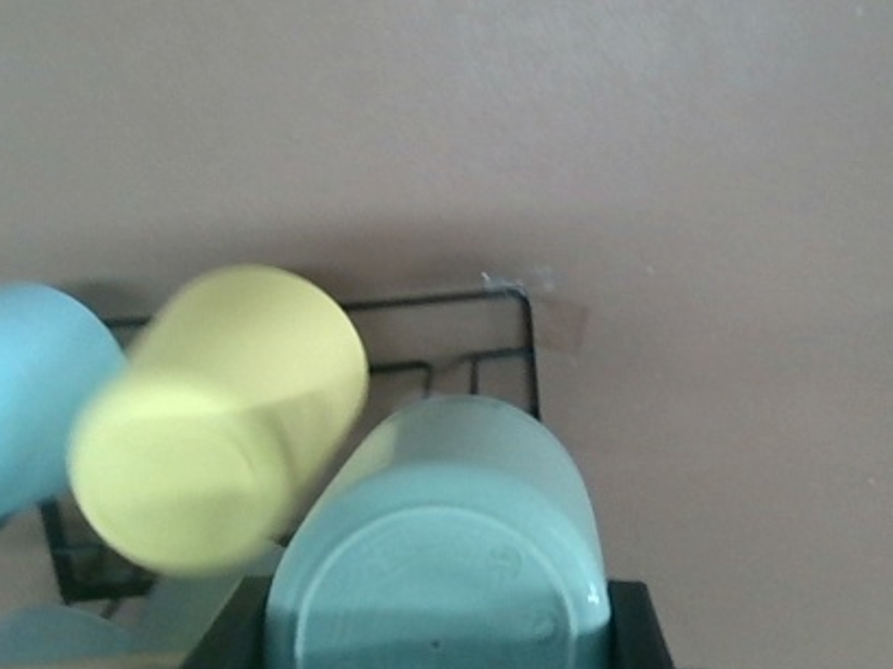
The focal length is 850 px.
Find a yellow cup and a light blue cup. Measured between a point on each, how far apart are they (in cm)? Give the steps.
Yellow cup: pixel (197, 454), depth ~ 21.5 cm
Light blue cup: pixel (438, 611), depth ~ 13.6 cm
Offset in the image plane ~ 6.9 cm
Depth offset = 21.5 - 13.6 = 7.9 cm
Straight-line distance = sqrt(offset in the image plane**2 + depth offset**2) = sqrt(6.9**2 + 7.9**2) = 10.5 cm
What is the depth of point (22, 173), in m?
0.358
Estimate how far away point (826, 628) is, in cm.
42.2
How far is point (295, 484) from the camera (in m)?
0.230
